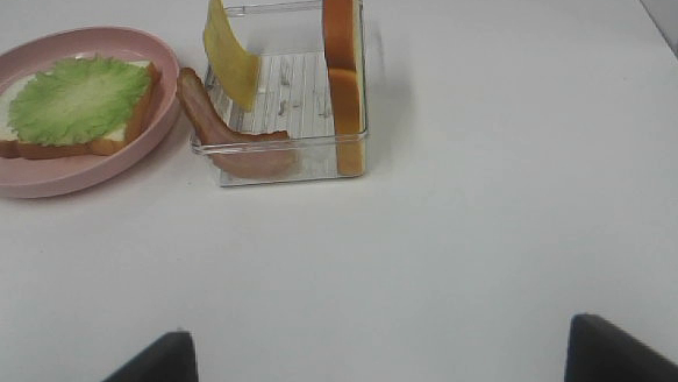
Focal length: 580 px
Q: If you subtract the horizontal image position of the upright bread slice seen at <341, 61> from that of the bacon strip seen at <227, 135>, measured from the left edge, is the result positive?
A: no
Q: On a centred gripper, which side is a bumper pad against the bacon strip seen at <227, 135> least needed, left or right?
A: right
